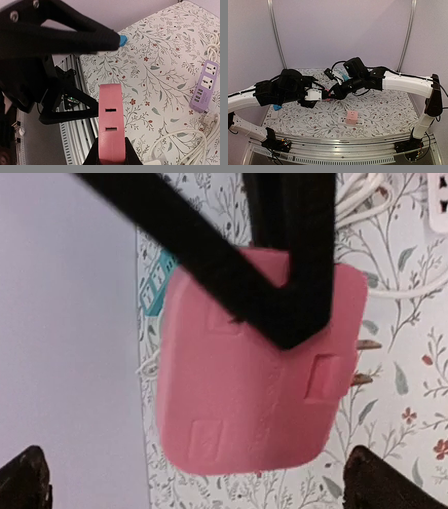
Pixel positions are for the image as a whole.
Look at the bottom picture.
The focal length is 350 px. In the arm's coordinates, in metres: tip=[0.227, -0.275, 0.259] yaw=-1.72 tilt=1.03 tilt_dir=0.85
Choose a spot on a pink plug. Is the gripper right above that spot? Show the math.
Pink plug: at (255, 368)
Where the gripper would land: (195, 472)
Gap right in the image ≈ 0.018 m
Gap up in the image ≈ 0.033 m
Image right, in the arm's axes = (cos(yaw), sin(yaw)) = (cos(-1.72), sin(-1.72)) = (-0.149, -0.989)
Image up, in the arm's axes = (-sin(yaw), cos(yaw)) = (0.989, -0.149)
Move = gap right · image right + gap up · image up = 0.018 · (-0.149, -0.989) + 0.033 · (0.989, -0.149) = (0.030, -0.023) m
Goal = tip + move = (0.227, -0.275) + (0.030, -0.023) = (0.257, -0.298) m
Distance to move = √(0.030² + (-0.023)²) = 0.038 m
Lined up (within 0.02 m)? 0.038 ≥ 0.02, so no
